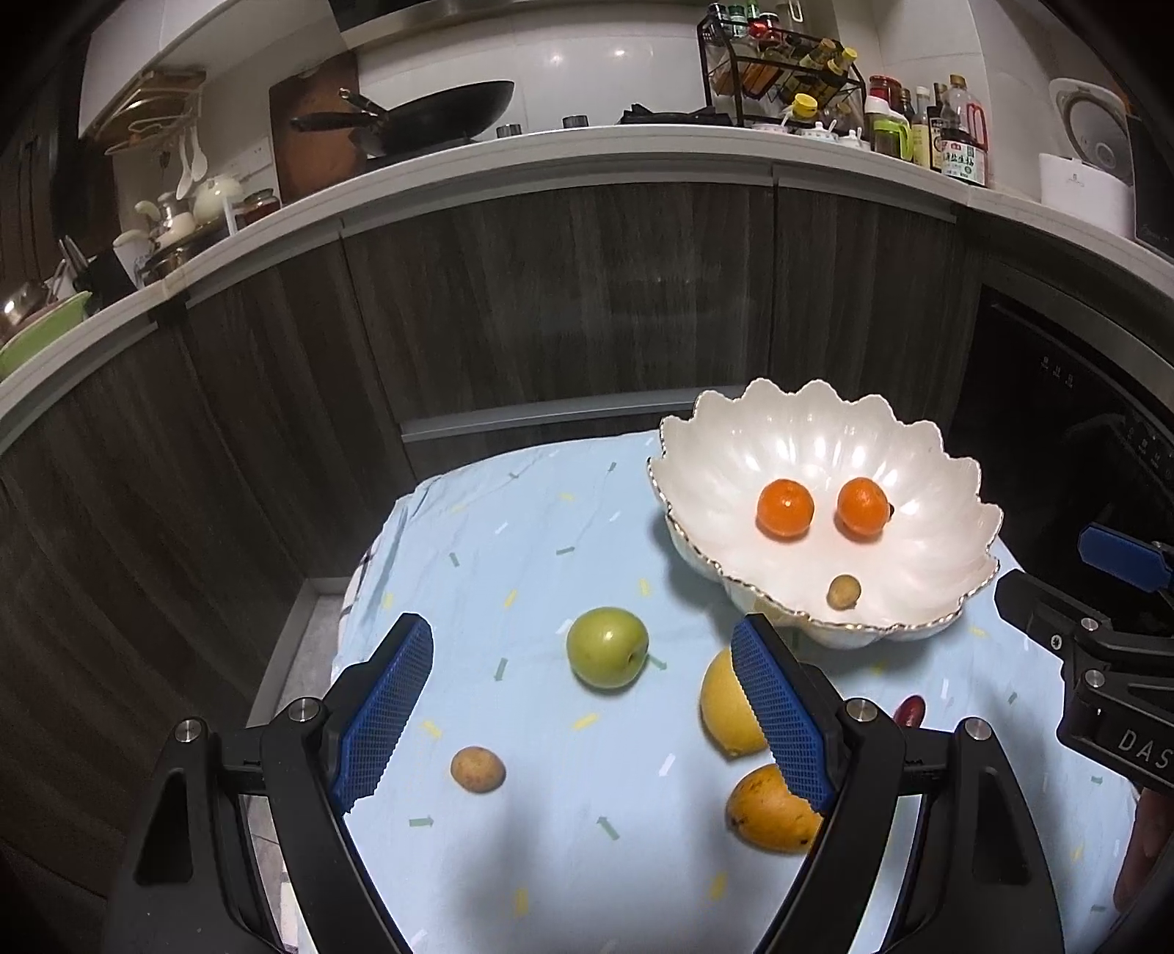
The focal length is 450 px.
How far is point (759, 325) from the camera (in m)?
0.59
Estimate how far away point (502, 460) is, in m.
0.46
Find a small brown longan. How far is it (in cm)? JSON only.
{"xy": [842, 591], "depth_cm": 26.3}
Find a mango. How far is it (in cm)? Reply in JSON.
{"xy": [771, 808], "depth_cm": 16.2}
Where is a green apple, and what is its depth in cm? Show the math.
Location: (607, 648)
Edge pixels: (566, 650), (648, 650)
Apparent size = 648 - 566 = 82 px
True size ≈ 4.7 cm
Distance from the camera = focal length * true size / apparent size = 450 * 4.7 / 82 = 25.8 cm
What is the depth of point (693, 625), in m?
0.29
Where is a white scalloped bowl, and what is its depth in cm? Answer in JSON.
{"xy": [705, 470], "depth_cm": 37.4}
